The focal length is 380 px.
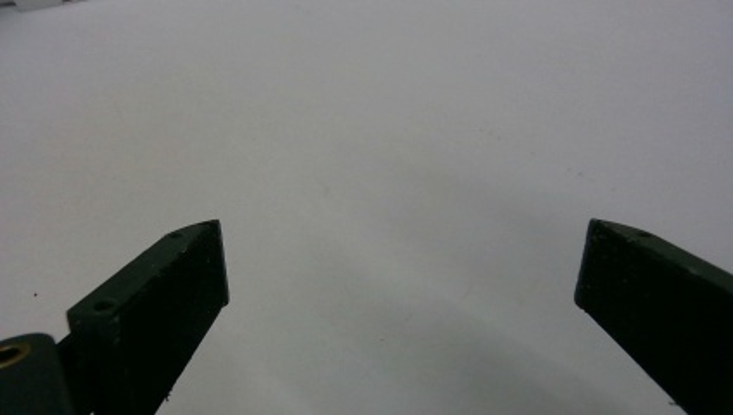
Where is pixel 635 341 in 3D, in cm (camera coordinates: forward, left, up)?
(7.9, -5.7, -2.8)

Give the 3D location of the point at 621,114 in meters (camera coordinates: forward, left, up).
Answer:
(0.193, -0.133, 0.049)

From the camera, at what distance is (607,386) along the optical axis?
0.383 ft

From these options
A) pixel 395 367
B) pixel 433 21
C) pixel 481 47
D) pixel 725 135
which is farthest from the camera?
pixel 433 21

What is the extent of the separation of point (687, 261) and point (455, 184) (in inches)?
4.18

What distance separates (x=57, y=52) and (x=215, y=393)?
29.9 centimetres

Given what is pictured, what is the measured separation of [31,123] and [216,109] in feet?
0.373

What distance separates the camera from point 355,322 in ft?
0.443

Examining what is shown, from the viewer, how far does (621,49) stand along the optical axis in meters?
0.230

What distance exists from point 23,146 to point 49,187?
0.047m

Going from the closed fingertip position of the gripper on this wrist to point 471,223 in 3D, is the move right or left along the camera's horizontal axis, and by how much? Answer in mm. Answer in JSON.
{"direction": "right", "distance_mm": 36}

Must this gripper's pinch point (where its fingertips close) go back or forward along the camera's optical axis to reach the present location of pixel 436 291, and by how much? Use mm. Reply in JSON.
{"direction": "forward", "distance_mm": 28}

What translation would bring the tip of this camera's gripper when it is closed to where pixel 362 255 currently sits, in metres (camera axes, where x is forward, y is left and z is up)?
(0.040, 0.010, -0.011)

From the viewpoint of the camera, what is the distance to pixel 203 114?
21.8 centimetres

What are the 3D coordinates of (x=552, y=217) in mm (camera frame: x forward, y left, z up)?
(157, -79, -4)

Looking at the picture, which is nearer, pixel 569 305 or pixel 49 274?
pixel 569 305

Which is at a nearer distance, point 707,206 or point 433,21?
point 707,206

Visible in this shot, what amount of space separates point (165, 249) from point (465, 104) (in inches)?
6.92

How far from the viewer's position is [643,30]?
0.241 meters

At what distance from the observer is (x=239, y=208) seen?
0.172 m

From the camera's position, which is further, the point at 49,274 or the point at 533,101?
the point at 533,101

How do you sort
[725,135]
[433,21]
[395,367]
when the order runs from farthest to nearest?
[433,21], [725,135], [395,367]

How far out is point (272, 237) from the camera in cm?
16.0

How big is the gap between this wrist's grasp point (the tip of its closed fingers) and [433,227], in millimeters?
50

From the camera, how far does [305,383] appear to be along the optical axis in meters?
0.124

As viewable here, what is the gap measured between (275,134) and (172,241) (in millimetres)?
133

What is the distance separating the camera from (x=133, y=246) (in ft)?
0.534
